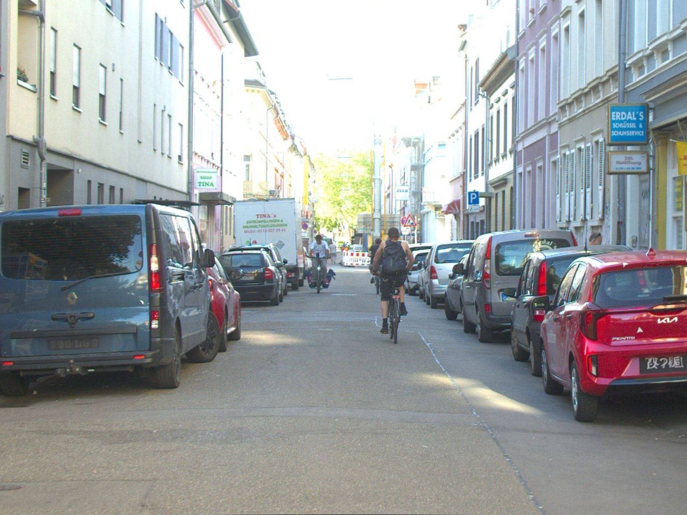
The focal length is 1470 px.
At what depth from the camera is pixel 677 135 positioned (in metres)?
27.1

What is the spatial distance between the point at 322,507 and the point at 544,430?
15.3ft

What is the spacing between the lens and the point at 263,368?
18095 millimetres

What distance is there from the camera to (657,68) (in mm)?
28839

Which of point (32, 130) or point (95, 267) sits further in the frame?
point (32, 130)

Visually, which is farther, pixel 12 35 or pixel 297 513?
pixel 12 35

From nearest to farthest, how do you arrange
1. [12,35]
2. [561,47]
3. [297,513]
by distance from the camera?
[297,513]
[12,35]
[561,47]

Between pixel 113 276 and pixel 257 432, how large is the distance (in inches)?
145

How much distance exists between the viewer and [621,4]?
33151mm

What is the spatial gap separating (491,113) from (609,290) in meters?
53.8

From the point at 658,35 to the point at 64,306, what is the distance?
18125 millimetres

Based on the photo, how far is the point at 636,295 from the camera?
509 inches

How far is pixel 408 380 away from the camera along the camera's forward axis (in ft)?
54.3

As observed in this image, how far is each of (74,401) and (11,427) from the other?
7.89ft

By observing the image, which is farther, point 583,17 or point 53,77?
point 583,17

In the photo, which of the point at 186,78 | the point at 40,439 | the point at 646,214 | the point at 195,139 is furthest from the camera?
the point at 195,139

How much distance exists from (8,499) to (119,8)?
2902 centimetres

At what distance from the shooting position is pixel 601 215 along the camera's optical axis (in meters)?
35.2

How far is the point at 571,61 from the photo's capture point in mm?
42518

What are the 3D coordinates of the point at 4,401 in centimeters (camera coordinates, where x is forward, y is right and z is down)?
(1501, -347, 146)

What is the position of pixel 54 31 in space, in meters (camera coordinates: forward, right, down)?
(28.38, -5.59, -4.35)

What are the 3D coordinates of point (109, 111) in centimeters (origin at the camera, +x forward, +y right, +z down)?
(3504, -559, -346)

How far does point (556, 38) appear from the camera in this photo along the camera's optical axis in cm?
4460
